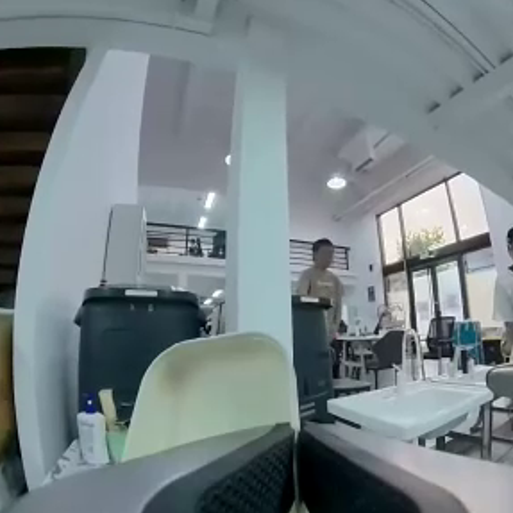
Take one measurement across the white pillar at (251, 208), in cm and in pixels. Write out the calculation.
Actual size ≈ 23.5 cm
Edge pixels: (229, 209), (287, 207)
Apparent size = √((287 - 229)² + (209 - 207)²) = 58 px
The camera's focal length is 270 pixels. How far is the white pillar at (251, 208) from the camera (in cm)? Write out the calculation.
Depth = focal length × actual size / apparent size = 270 × 23.5 / 58 = 109.4 cm
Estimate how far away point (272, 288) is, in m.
1.020
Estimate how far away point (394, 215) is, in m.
6.819
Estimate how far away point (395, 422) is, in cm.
85.2
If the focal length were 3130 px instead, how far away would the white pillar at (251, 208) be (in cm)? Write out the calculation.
Depth = focal length × actual size / apparent size = 3130 × 23.5 / 58 = 1268.2 cm
